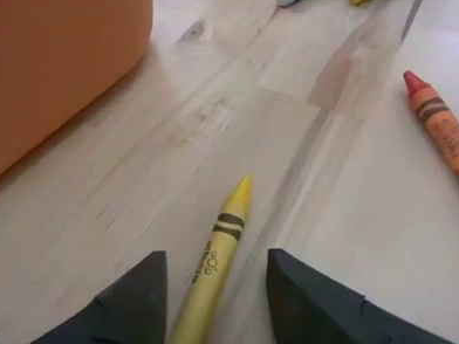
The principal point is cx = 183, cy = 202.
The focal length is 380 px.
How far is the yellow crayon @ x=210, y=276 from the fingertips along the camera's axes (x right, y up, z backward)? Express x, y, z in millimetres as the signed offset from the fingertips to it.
(-3, 0, 11)
